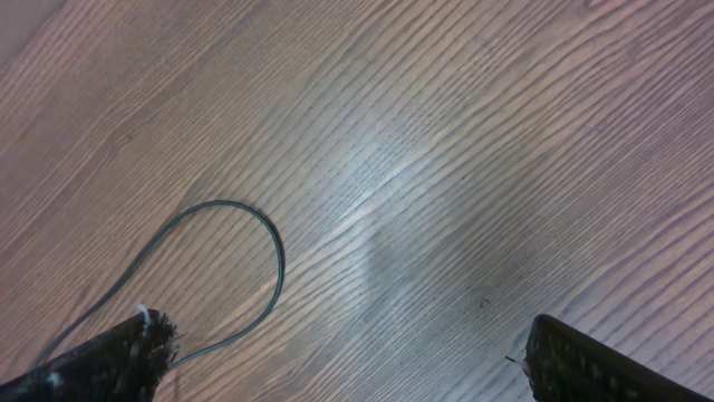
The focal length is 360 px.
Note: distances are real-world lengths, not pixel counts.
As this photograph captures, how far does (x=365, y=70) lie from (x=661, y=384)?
30.0 cm

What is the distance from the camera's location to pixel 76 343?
1.188ft

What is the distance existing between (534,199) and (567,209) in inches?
1.00

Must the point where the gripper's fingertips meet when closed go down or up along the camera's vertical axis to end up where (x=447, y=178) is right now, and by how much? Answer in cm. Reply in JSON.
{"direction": "up", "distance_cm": 5.3}

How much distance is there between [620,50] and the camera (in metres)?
0.283

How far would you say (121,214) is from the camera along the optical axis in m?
0.359

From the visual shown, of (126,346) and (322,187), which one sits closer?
(126,346)

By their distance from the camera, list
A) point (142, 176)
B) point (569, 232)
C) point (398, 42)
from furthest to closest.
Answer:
point (142, 176) > point (398, 42) > point (569, 232)

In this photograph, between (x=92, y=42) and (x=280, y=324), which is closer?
(x=280, y=324)

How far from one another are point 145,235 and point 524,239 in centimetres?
34.8

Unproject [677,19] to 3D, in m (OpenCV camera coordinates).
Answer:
(0.250, -0.139, 0.277)

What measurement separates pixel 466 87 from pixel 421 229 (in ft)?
0.411

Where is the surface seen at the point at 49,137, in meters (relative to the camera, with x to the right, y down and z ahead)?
(-0.322, -0.065, 0.379)

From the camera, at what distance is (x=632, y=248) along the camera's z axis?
0.906 feet

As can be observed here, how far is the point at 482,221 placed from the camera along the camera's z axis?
0.975 feet

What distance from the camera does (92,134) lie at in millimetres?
370

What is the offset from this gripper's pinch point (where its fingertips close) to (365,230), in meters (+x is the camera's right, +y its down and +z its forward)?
(0.010, -0.008, 0.220)

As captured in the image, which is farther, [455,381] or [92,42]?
[92,42]

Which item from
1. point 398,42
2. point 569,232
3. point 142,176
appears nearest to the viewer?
point 569,232

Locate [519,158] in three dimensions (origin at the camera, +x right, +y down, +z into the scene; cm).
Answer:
(13.5, -3.4, 29.4)

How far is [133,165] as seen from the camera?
0.359 m

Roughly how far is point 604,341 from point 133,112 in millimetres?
468

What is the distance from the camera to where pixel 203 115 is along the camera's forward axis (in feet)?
1.140

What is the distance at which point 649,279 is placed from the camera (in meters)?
0.273

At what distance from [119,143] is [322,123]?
21.3cm

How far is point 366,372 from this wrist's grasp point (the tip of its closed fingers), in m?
0.243

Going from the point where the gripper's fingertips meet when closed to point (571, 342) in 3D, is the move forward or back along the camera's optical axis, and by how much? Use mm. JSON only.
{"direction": "back", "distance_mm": 17}
